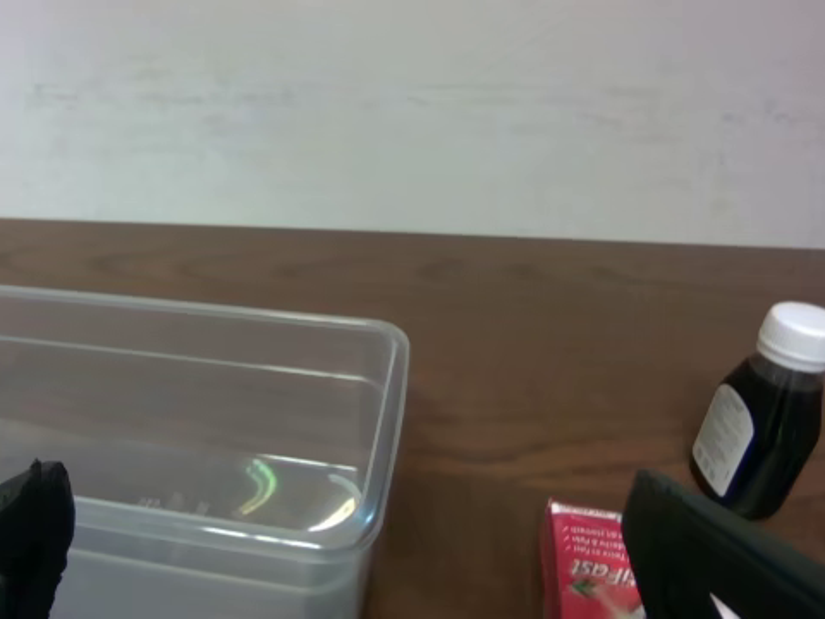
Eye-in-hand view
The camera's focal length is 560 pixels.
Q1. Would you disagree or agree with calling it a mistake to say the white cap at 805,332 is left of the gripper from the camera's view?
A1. agree

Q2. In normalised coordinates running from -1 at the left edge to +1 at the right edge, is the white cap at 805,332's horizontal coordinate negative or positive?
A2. positive

